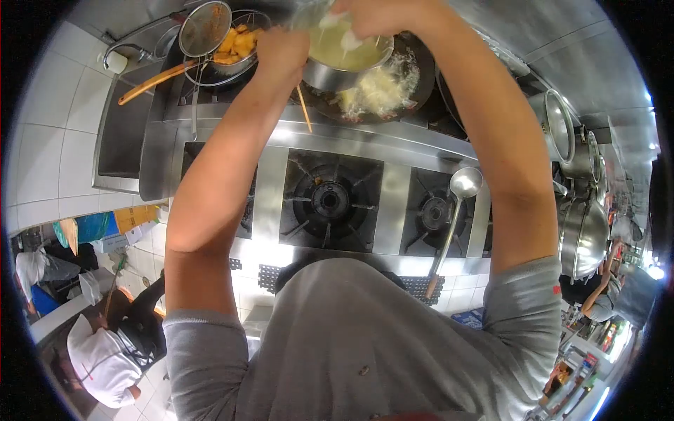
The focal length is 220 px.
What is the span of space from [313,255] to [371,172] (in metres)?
0.329

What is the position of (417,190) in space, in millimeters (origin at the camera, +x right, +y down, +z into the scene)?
(274, -58, 701)

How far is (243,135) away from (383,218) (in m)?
0.562

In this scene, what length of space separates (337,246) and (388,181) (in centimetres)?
26.7

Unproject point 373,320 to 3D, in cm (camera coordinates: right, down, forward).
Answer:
(4.5, 14.2, 24.1)

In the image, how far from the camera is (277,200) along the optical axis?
2.186 feet

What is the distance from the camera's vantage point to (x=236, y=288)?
1494 millimetres

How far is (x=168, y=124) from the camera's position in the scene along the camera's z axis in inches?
21.89

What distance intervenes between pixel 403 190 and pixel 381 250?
0.212 metres

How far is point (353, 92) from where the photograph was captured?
47.5 centimetres

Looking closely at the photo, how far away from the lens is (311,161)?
2.140 ft

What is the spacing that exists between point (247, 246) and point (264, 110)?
1.378m

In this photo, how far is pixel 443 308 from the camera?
66.65 inches

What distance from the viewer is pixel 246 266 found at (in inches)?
58.00

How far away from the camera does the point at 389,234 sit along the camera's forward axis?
0.699 metres

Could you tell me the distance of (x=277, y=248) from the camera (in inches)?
58.94

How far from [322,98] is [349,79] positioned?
0.112 metres

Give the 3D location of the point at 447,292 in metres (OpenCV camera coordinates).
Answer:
(0.995, 0.767, 1.663)
